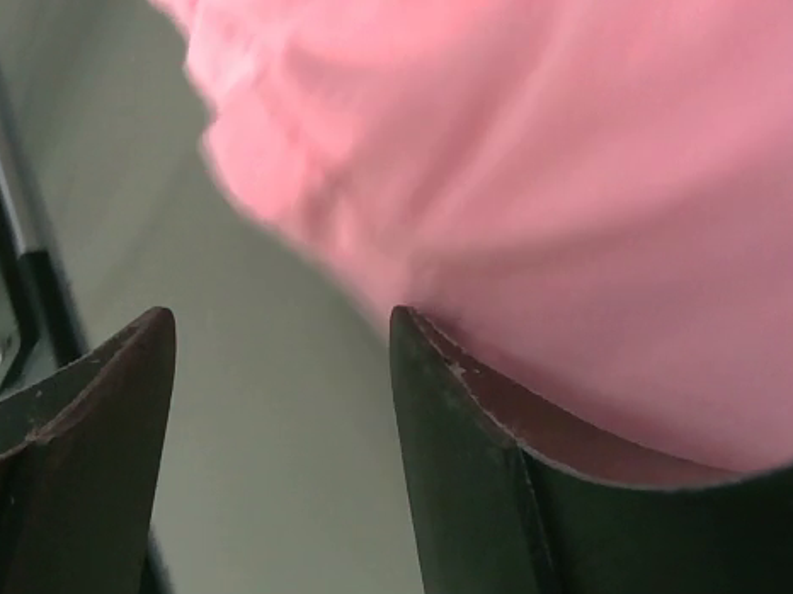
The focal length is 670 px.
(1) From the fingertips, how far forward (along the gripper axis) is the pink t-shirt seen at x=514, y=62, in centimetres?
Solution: 2.5 cm.
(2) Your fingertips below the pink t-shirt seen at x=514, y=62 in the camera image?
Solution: Yes.
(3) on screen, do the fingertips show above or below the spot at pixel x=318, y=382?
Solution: Above.
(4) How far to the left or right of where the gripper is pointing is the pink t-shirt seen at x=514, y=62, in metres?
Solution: Right by 0.045 m.
